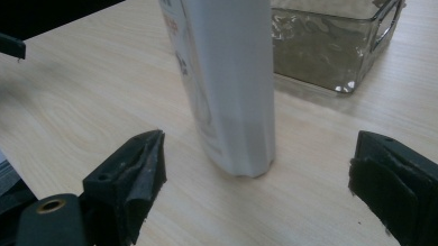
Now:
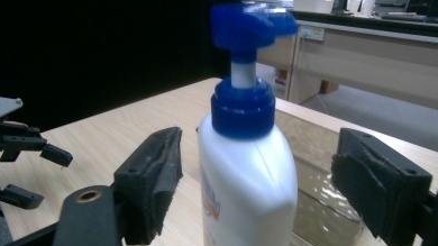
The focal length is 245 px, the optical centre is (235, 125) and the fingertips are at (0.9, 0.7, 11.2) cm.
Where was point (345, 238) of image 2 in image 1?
[353, 59]
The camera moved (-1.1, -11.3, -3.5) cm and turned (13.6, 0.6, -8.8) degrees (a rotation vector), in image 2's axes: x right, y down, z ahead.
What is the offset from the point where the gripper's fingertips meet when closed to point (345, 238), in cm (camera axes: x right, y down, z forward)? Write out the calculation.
Same point in image 1: (353, 59)
Lens distortion: small
Without the rotation = (353, 59) rotated by (-13.6, -0.6, 8.8) degrees = (351, 136)
Shift in y = 136 - 238 = -102 px
Pixels from centre = 136 - 125 = 11 px
Depth = (focal length · move down - pixels from centre · move ahead) / shift = (245 · (-11.3) - 11 · (-3.5)) / (-102) = (-2768.5 - (-38.5)) / (-102) = -2730 / (-102) = 26.8 cm
Right of the camera ≈ 12.1 cm
Down from the camera ≈ 12.5 cm
From the fingertips = (right, down, depth) - fingertips = (12.1, 12.5, 26.8) - (0.9, 0.7, 11.2) = (11.2, 11.8, 15.6) cm
Between the fingers? no
